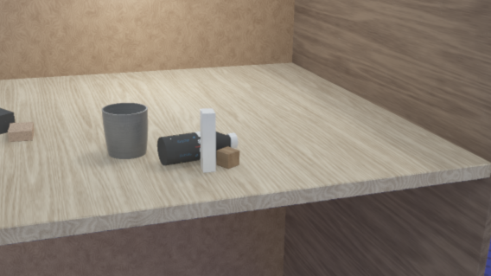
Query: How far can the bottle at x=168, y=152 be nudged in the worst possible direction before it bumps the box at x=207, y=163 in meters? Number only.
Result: 0.011
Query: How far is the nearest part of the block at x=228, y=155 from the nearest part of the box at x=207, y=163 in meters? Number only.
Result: 0.007
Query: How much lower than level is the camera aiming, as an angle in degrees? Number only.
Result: 19
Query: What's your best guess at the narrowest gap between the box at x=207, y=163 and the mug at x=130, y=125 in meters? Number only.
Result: 0.120
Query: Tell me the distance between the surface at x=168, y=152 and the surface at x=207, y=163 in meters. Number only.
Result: 0.074
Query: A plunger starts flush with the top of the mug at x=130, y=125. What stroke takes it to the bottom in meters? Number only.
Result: 0.081
